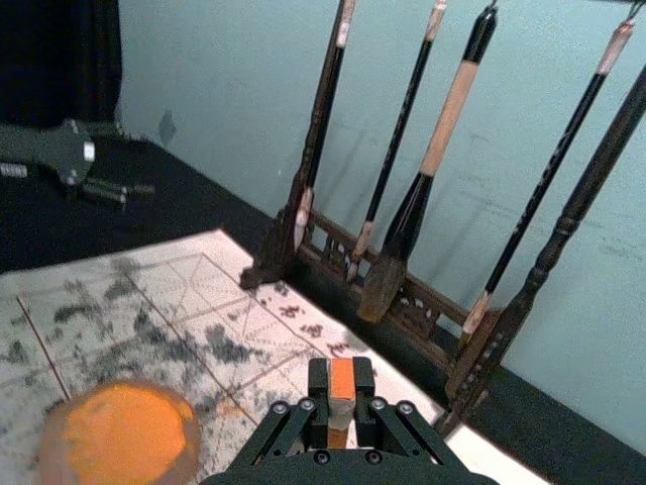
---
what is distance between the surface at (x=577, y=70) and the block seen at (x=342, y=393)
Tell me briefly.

Best guess: 0.367 m.

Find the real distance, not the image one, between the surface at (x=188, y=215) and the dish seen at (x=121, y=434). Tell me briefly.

About 0.372 m apart.

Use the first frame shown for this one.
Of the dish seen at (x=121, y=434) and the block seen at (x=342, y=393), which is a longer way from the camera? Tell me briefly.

Probably the dish.

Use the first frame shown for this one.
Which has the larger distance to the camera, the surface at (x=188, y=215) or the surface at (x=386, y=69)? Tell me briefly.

The surface at (x=188, y=215) is farther.

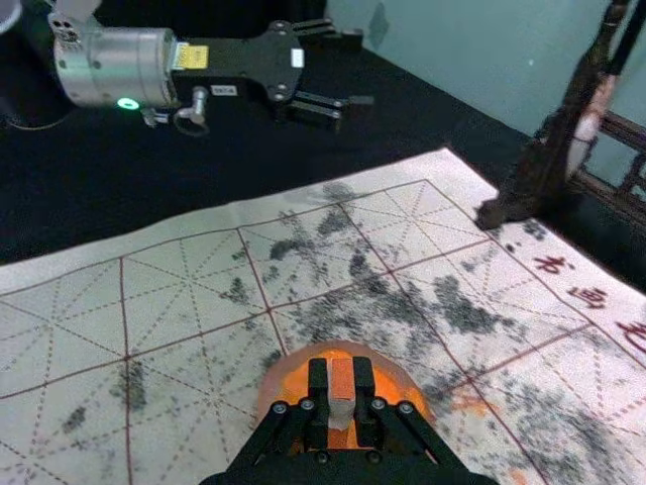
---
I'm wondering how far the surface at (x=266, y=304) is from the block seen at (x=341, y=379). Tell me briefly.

It comes to 0.145 m.

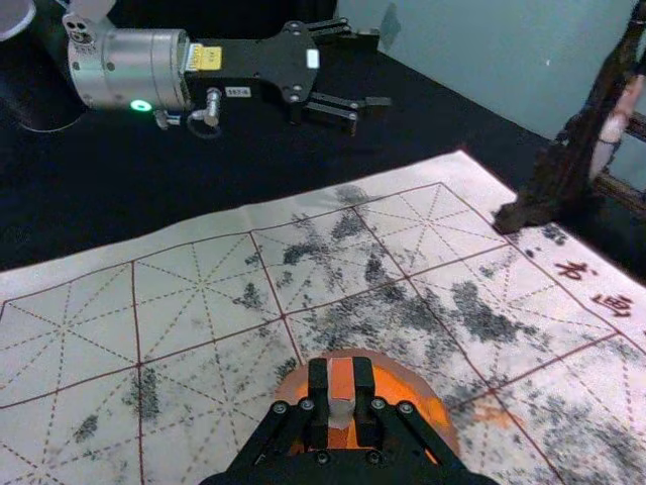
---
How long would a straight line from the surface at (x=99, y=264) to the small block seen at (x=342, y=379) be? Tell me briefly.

roughly 0.259 m

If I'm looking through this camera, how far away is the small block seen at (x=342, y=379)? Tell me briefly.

Approximately 0.154 m.

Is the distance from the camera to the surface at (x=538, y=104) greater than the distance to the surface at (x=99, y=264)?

yes

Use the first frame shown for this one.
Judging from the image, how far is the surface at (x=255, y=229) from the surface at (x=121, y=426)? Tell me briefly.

Straight line: 0.358 m.

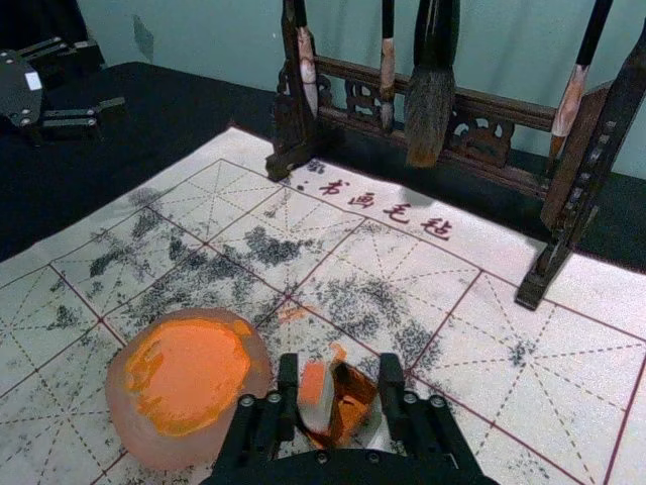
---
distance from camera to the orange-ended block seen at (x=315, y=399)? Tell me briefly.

The camera is 0.174 m from the orange-ended block seen at (x=315, y=399).

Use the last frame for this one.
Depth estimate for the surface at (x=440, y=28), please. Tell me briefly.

Somewhere near 0.222 m.

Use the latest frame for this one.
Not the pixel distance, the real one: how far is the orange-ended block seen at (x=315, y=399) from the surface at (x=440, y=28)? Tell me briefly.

Approximately 0.208 m.

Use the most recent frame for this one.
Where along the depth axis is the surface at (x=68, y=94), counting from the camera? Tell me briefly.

The surface at (x=68, y=94) sits about 0.653 m away.

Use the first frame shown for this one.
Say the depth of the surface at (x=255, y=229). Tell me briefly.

Somewhere near 0.590 m.

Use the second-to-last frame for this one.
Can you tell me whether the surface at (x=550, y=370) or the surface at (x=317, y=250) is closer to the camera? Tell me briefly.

Going with the surface at (x=550, y=370).

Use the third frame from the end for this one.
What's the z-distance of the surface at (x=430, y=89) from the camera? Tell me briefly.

Around 0.581 m.

